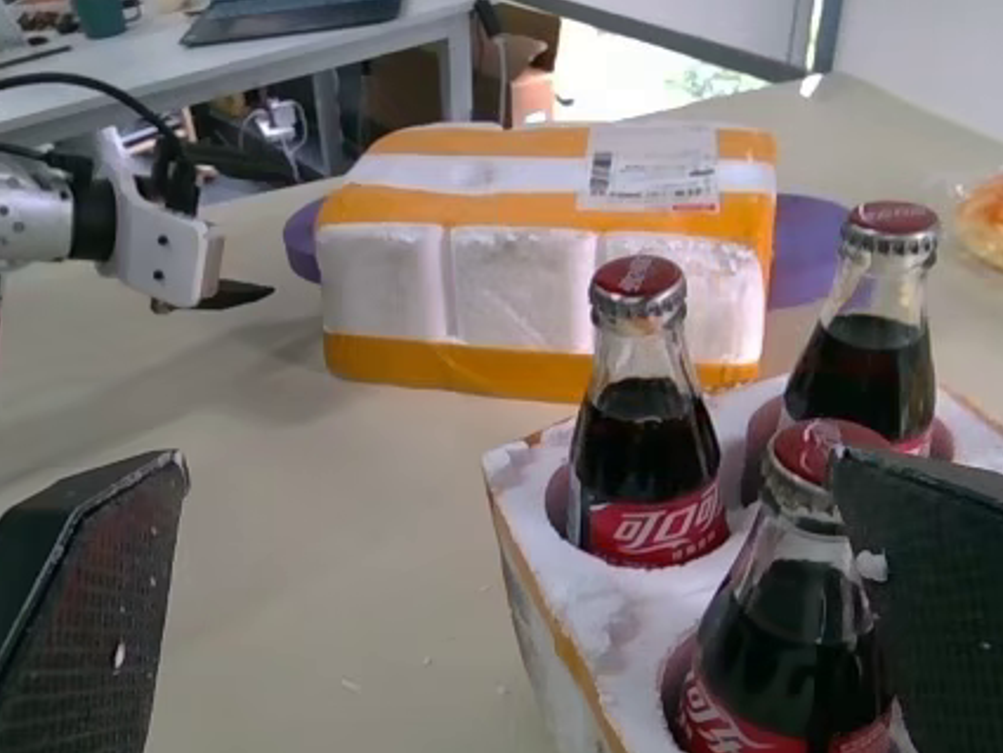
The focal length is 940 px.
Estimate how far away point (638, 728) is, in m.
0.249
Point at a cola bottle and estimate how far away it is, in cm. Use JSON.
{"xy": [645, 494], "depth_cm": 29.1}
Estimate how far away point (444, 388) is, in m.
0.550
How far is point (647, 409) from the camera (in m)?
0.282
